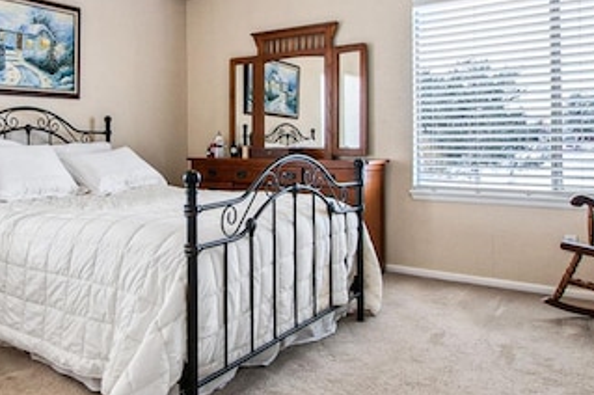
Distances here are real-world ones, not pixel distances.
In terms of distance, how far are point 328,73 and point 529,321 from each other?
2.29m

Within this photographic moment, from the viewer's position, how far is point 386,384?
8.36 feet

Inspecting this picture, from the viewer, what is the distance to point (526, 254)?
4.22 meters

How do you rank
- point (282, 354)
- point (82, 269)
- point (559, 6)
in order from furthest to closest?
point (559, 6) → point (282, 354) → point (82, 269)

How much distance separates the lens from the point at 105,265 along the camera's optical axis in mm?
2177

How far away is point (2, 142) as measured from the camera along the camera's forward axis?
10.8 feet

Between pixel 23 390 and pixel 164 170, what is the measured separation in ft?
10.5

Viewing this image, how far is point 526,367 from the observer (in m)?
2.84

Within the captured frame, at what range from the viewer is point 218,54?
523 centimetres

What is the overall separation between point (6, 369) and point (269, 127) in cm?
309

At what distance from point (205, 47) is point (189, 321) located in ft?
12.6

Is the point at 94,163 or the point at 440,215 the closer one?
the point at 94,163

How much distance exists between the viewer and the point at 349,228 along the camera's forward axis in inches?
128

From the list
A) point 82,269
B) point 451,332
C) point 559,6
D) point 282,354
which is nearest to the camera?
point 82,269

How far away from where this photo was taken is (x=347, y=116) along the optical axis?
4.65 m

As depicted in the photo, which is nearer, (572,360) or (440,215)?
(572,360)

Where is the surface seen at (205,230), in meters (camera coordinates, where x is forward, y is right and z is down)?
(2.25, -0.37, 0.13)

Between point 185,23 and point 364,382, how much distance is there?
13.2 ft

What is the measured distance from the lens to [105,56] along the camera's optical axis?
4.50 m

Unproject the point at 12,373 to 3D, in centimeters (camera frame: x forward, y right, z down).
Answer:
(241, -126, 78)

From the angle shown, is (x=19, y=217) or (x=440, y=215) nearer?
(x=19, y=217)

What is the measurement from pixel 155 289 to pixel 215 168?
9.27ft

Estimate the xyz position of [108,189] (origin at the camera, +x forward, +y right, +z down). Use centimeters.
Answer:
(341, -118, -5)
